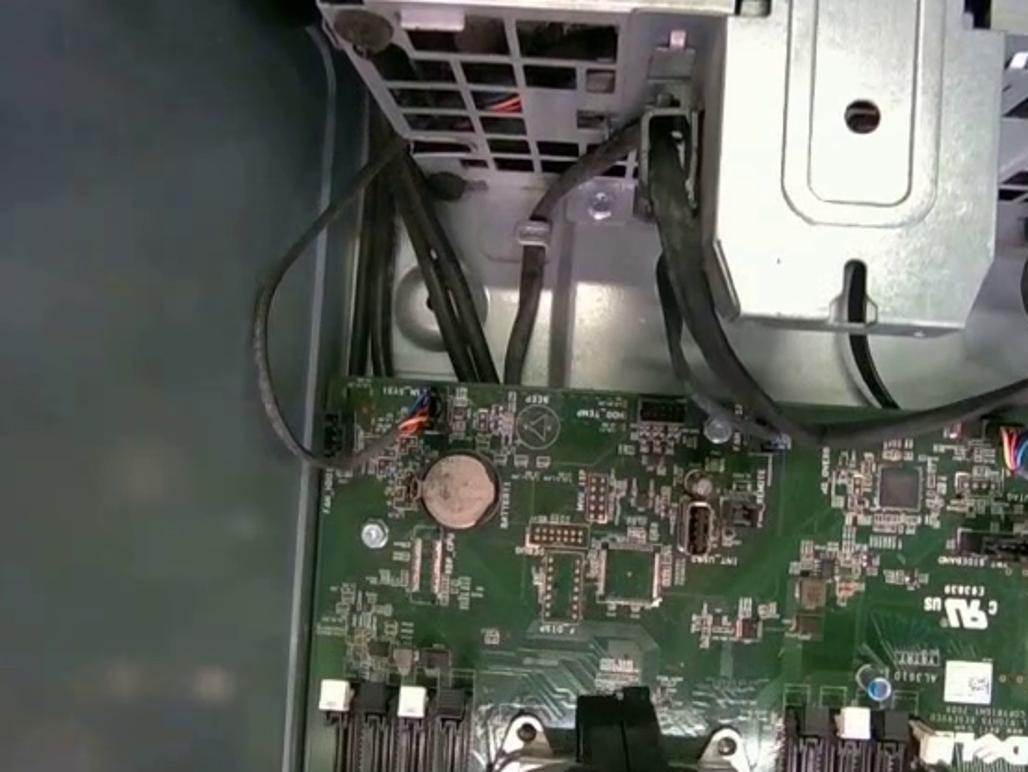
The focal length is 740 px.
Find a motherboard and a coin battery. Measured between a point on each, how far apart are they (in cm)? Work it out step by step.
Motherboard: pixel (728, 585), depth ≈ 20.6 cm
Coin battery: pixel (459, 492), depth ≈ 20.1 cm
Gap in the image plane ≈ 7.9 cm
Depth gap = 20.6 - 20.1 = 0.5 cm
Straight-line distance = √(gap in the image plane² + depth gap²) = √(7.9² + 0.5²) = 7.9 cm
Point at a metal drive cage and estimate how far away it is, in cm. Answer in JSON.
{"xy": [858, 138], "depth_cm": 12.5}
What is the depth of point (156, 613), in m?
0.136
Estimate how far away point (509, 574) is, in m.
0.207
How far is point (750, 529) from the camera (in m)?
0.206
